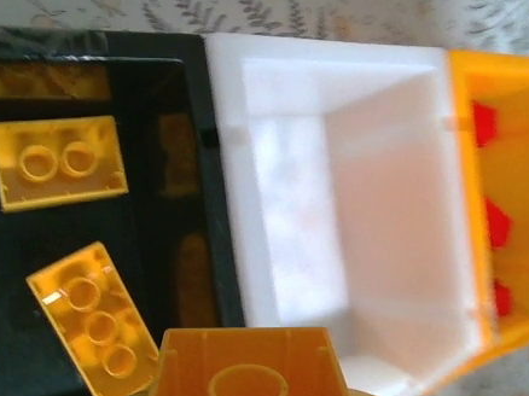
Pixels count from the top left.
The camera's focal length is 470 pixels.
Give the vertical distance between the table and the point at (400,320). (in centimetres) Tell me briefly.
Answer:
The point at (400,320) is 3.4 cm above the table.
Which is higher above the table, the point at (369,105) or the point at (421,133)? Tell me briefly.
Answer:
The one that's higher is the point at (421,133).
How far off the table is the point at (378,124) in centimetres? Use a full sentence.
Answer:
Relative to the table, the height of the point at (378,124) is 4.7 cm.
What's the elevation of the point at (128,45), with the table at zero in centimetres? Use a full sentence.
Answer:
Measured up from the table, the point at (128,45) is at 7.8 cm.
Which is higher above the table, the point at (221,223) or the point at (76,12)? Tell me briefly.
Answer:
The one that's higher is the point at (221,223).
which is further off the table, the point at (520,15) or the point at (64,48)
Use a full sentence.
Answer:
Of the point at (520,15) and the point at (64,48), the point at (64,48) is higher.
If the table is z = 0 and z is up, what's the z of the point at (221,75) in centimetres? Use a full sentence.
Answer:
Measured up from the table, the point at (221,75) is at 7.9 cm.
